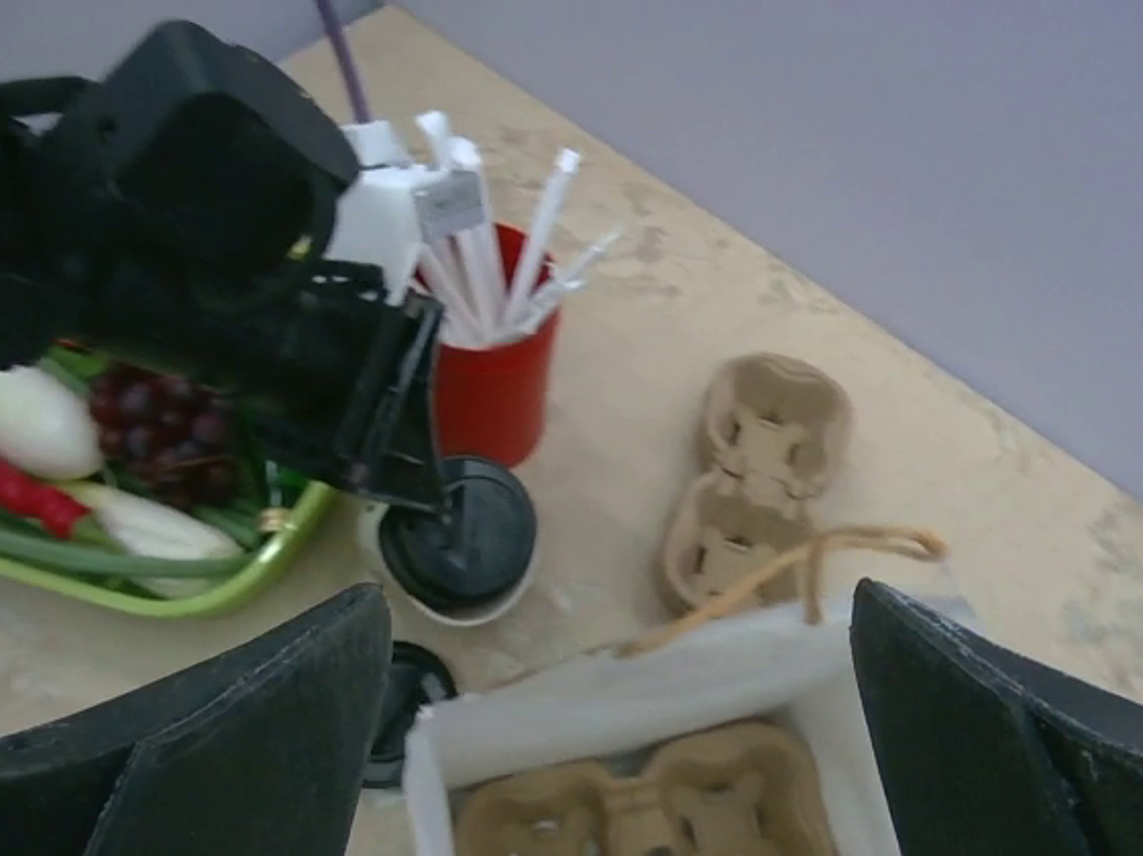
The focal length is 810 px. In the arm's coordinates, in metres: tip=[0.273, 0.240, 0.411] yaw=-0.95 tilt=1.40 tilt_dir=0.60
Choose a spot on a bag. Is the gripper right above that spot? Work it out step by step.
Bag: pixel (708, 671)
Where the gripper would land: (531, 845)
Offset right in the image ~ 0.063 m
Offset up in the image ~ 0.046 m
Image right, in the arm's axes = (cos(yaw), sin(yaw)) = (cos(-0.95), sin(-0.95)) = (0.582, -0.813)
Image up, in the arm's axes = (-sin(yaw), cos(yaw)) = (0.813, 0.582)
Move = offset right * image right + offset up * image up = 0.063 * (0.582, -0.813) + 0.046 * (0.813, 0.582) = (0.074, -0.024) m
New position = tip + move = (0.273, 0.240) + (0.074, -0.024) = (0.347, 0.216) m
Length of the move = sqrt(0.074**2 + (-0.024)**2) = 0.078 m
Lined up (within 0.02 m)? 0.078 >= 0.02, so no
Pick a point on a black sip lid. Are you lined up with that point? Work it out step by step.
Black sip lid: pixel (459, 561)
Where the gripper would land: (531, 845)
Offset right in the image ~ -0.052 m
Offset up in the image ~ 0.130 m
Image right, in the arm's axes = (cos(yaw), sin(yaw)) = (cos(-0.95), sin(-0.95)) = (0.582, -0.813)
Image up, in the arm's axes = (-sin(yaw), cos(yaw)) = (0.813, 0.582)
Move = offset right * image right + offset up * image up = -0.052 * (0.582, -0.813) + 0.130 * (0.813, 0.582) = (0.075, 0.118) m
New position = tip + move = (0.273, 0.240) + (0.075, 0.118) = (0.348, 0.358) m
Length of the move = sqrt(0.075**2 + 0.118**2) = 0.140 m
Lined up (within 0.02 m)? 0.140 >= 0.02, so no
